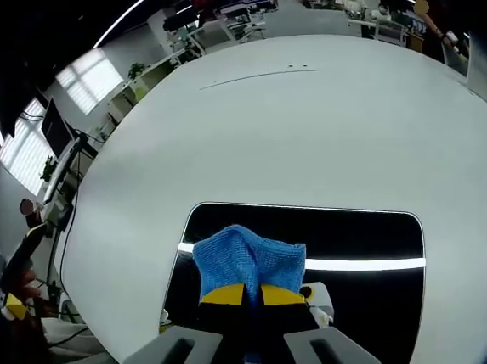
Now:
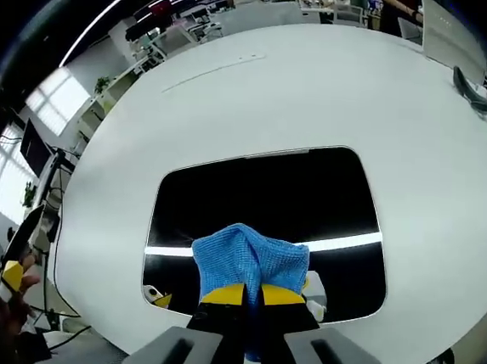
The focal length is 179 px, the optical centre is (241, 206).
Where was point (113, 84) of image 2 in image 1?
[147, 71]
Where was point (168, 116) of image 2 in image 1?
[201, 122]
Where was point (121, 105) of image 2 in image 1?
[151, 97]
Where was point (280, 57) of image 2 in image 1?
[329, 73]
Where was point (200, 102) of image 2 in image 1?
[238, 112]
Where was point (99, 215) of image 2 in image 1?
[113, 220]
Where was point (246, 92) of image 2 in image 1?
[293, 111]
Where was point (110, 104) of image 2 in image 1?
[143, 92]
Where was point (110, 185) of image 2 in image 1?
[128, 189]
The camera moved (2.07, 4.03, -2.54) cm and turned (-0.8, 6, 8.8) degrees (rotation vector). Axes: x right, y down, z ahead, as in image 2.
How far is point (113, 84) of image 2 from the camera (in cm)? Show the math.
In image 1: (147, 71)
Lens distortion: too large to triangulate
Estimated depth ≈ 235.8 cm
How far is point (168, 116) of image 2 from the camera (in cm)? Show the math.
In image 1: (201, 122)
Lens distortion: too large to triangulate
Estimated depth ≈ 30.6 cm
